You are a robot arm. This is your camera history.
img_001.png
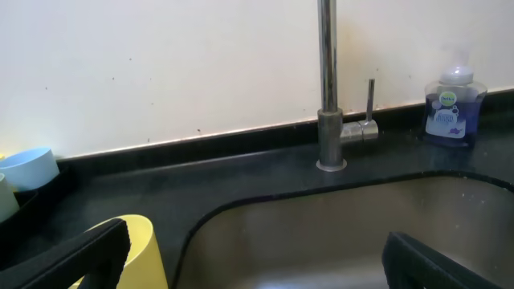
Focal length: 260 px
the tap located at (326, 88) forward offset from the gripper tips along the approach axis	30.9 centimetres
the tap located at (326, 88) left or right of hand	right
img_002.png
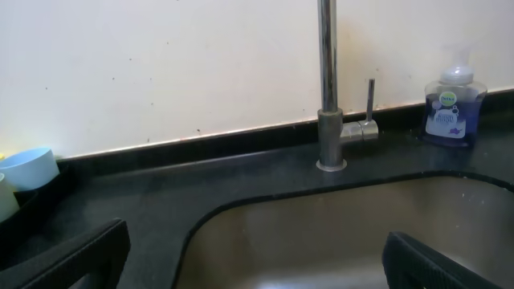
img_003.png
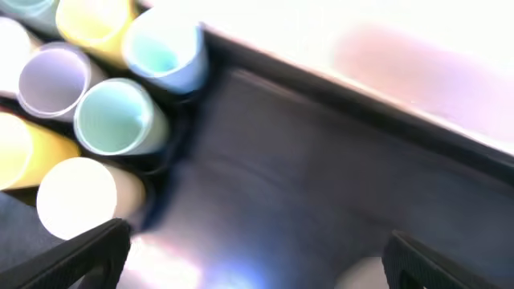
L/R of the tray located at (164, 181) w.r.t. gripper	left
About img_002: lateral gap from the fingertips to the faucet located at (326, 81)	right: 9.6 centimetres
